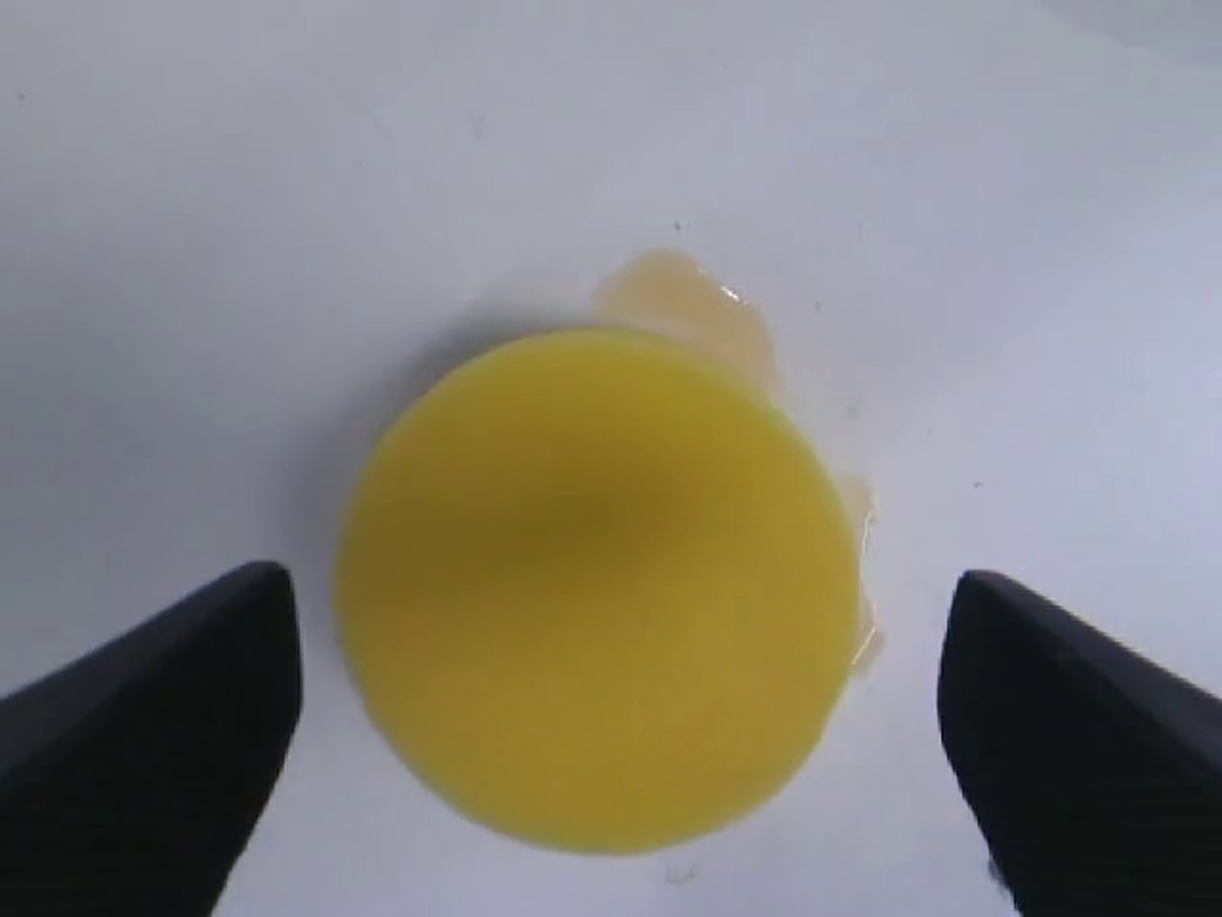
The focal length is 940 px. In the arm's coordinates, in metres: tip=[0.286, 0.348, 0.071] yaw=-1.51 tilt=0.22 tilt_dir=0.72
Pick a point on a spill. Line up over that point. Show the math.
Spill: at (686, 308)
Going straight down, the gripper lands at: (652, 552)
Offset right in the image: about 0.003 m
Offset up in the image: about 0.043 m
Image right, in the arm's axes = (cos(yaw), sin(yaw)) = (cos(-1.51), sin(-1.51)) = (0.061, -0.998)
Image up, in the arm's axes = (-sin(yaw), cos(yaw)) = (0.998, 0.061)
Move = offset right * image right + offset up * image up = 0.003 * (0.061, -0.998) + 0.043 * (0.998, 0.061) = (0.043, 0.000) m
New position = tip + move = (0.286, 0.348) + (0.043, 0.000) = (0.329, 0.348) m
Length of the move = sqrt(0.043^2 + 0.000^2) = 0.043 m
Already lined up (within 0.02 m)? 0.043 >= 0.02, so no
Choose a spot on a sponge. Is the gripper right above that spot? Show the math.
Sponge: at (600, 581)
Going straight down, the gripper lands at: (652, 552)
Offset right in the image: about -0.009 m
Offset up in the image: about -0.006 m
Image right, in the arm's axes = (cos(yaw), sin(yaw)) = (cos(-1.51), sin(-1.51)) = (0.061, -0.998)
Image up, in the arm's axes = (-sin(yaw), cos(yaw)) = (0.998, 0.061)
Move = offset right * image right + offset up * image up = -0.009 * (0.061, -0.998) + (-0.006) * (0.998, 0.061) = (-0.007, 0.009) m
New position = tip + move = (0.286, 0.348) + (-0.007, 0.009) = (0.279, 0.357) m
Length of the move = sqrt((-0.007)^2 + 0.009^2) = 0.011 m
Lined up (within 0.02 m)? 0.011 < 0.02, so yes
